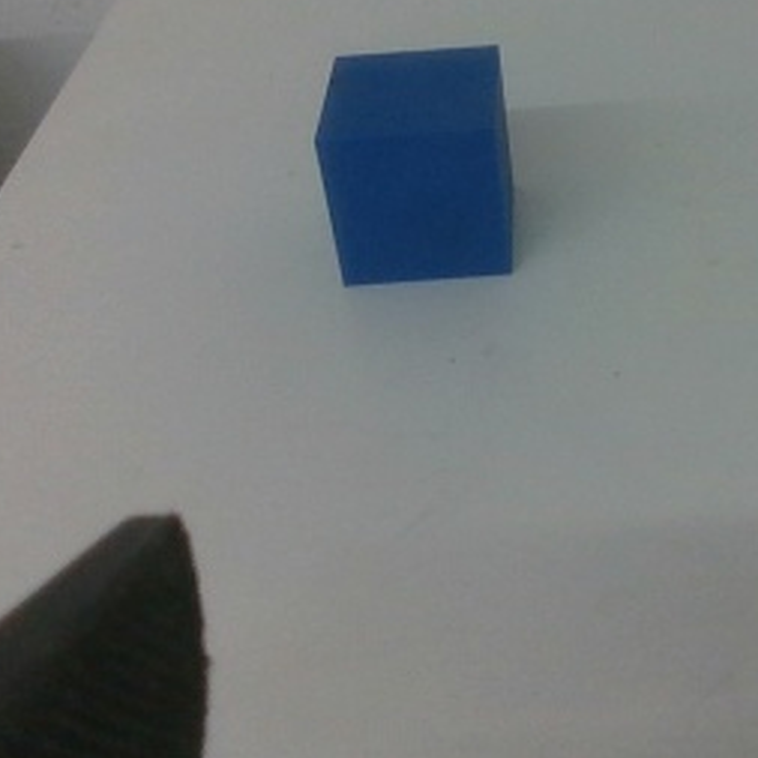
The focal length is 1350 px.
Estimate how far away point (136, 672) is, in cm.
10.4
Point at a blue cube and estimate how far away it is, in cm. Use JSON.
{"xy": [417, 163], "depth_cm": 37.2}
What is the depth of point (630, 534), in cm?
30.9
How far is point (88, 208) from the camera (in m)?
0.447
